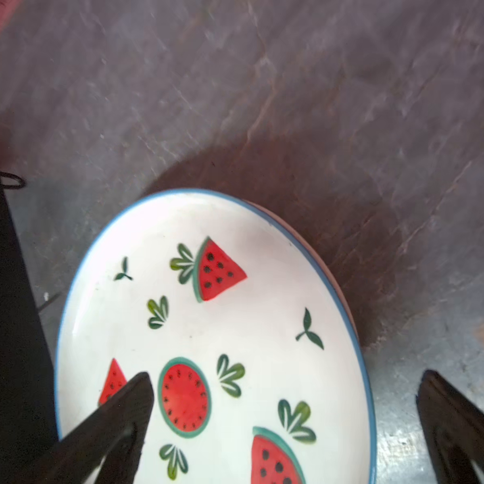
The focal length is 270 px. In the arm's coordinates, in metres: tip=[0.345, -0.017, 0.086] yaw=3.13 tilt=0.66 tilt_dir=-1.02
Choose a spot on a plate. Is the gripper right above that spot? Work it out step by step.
Plate: at (206, 301)
Going straight down, the gripper lands at: (310, 353)
Error right in the picture ≈ -0.063 m
Error up in the picture ≈ 0.019 m
Picture right, in the arm's axes = (cos(yaw), sin(yaw)) = (cos(3.13), sin(3.13)) = (-1.000, 0.012)
Picture up, in the arm's axes = (-sin(yaw), cos(yaw)) = (-0.012, -1.000)
Move = error right · picture right + error up · picture up = -0.063 · (-1.000, 0.012) + 0.019 · (-0.012, -1.000) = (0.063, -0.020) m
New position = tip + move = (0.345, -0.017) + (0.063, -0.020) = (0.408, -0.037) m
Distance to move = √(0.063² + (-0.020)²) = 0.066 m
Lined up (within 0.02 m)? 0.066 ≥ 0.02, so no
